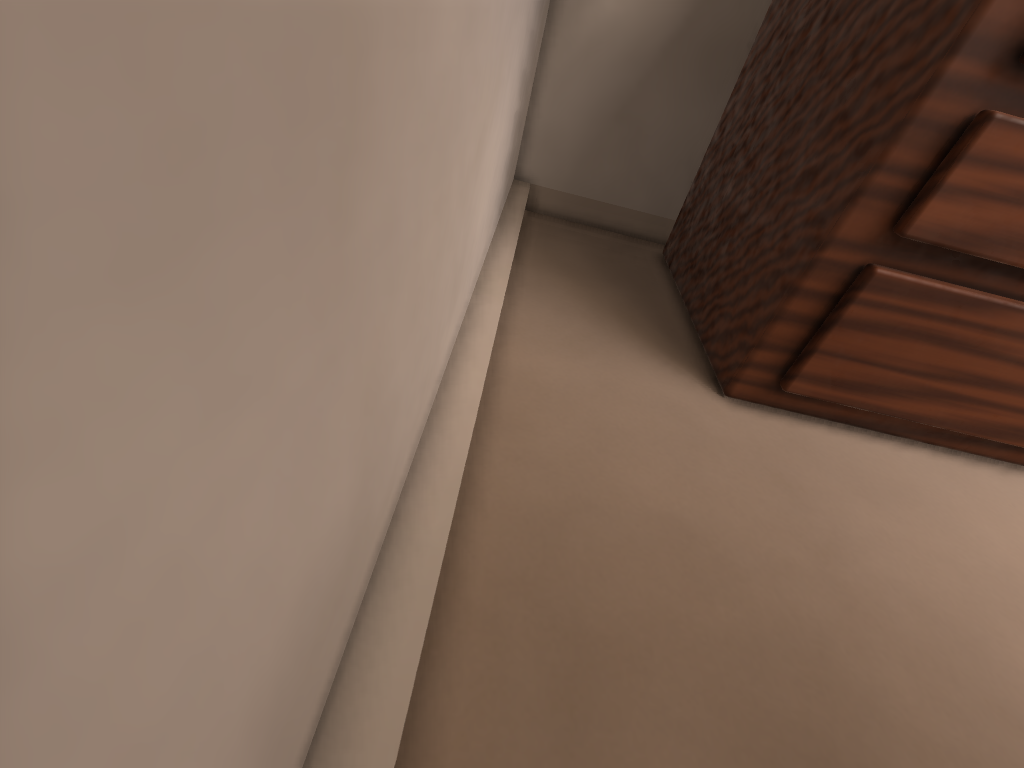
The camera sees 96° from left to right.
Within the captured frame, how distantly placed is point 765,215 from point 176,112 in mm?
1069

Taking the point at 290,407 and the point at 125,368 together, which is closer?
the point at 125,368

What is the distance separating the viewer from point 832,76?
814mm

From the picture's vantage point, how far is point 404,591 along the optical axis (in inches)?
16.27

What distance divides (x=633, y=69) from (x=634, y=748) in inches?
61.77

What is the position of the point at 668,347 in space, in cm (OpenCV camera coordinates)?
(36.1, -8.4, 105.8)

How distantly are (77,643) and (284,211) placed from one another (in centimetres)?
10.3

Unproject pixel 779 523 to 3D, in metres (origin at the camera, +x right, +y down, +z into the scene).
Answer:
(0.409, 0.213, 0.702)

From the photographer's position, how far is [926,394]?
85.3 cm

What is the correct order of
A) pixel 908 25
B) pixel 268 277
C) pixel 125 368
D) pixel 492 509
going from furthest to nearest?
pixel 908 25, pixel 492 509, pixel 268 277, pixel 125 368

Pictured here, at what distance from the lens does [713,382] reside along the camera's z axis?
981 millimetres

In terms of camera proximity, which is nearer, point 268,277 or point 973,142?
point 268,277

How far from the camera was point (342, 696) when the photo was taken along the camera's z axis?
1.128 ft

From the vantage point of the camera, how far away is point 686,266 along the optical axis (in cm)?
129.3

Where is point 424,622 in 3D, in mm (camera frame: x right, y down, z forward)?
(-76, 206, 397)

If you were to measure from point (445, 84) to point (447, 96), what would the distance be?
0.041ft

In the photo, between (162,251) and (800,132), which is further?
(800,132)

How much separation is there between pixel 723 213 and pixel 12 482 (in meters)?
1.295

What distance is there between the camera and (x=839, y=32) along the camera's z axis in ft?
2.700

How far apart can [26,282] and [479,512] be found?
22.50 inches

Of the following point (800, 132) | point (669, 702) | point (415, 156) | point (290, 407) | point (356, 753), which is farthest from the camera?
point (800, 132)

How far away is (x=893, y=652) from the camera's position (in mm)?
572

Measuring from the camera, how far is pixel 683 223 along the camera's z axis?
139.7cm
